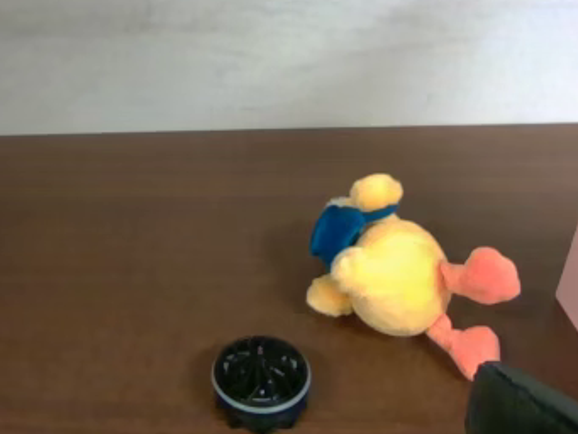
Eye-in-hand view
What's the lateral misalignment of the yellow plush duck at (392, 280) relative to the jaws (meters)? -> 0.100 right
What forward advance puts the fingertips level with the yellow plush duck at (392, 280) (meters)? -> 0.183
